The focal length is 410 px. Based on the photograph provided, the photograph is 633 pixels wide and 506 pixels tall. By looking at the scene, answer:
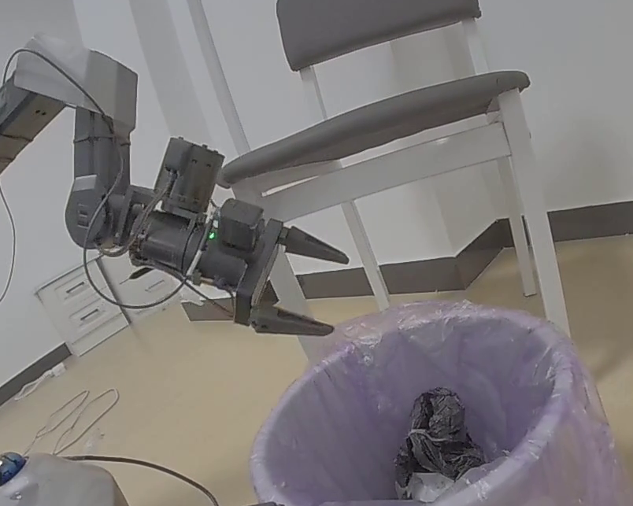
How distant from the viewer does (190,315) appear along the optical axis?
184.4 centimetres

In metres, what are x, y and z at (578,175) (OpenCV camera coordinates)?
(0.671, -0.226, 0.926)

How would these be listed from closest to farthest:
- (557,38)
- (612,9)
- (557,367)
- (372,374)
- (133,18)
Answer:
(557,367) < (372,374) < (612,9) < (557,38) < (133,18)

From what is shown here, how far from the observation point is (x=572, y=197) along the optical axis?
3.140 feet

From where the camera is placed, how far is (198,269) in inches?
15.59

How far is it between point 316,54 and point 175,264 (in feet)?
1.877

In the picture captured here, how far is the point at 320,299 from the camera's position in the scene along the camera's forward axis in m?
1.397

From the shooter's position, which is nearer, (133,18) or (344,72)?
(344,72)

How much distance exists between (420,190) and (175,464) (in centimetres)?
80.8

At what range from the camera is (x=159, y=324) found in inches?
81.76

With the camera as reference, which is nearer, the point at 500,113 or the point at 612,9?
the point at 500,113

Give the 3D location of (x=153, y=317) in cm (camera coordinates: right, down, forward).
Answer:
(-91.8, 33.5, 232.7)

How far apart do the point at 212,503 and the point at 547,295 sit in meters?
0.611

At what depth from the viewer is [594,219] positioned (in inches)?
36.46

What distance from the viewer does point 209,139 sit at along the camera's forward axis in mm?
1468

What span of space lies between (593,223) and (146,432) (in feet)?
4.224

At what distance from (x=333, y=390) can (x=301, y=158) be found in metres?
0.258

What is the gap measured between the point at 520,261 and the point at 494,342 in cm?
57.7

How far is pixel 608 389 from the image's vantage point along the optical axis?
1.444 feet

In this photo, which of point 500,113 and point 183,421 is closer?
point 500,113

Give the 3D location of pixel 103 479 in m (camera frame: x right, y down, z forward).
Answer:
(-0.236, 0.219, 0.389)

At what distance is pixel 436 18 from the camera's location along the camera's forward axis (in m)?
0.700

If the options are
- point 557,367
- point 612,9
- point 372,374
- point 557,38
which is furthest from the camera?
point 557,38
